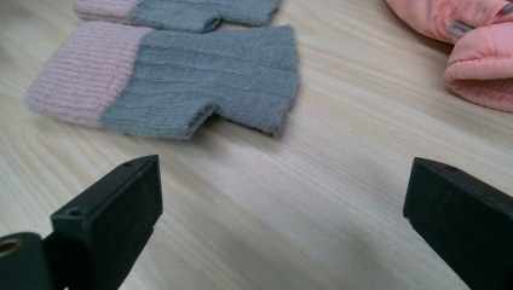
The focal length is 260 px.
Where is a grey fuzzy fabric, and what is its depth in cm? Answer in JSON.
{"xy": [223, 71], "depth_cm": 16.2}
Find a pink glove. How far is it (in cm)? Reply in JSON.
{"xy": [476, 21], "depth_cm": 13.6}
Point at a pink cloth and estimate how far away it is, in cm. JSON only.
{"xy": [71, 92], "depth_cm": 15.1}
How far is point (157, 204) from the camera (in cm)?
8.7
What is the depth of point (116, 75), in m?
0.158
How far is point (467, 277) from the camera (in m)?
0.066
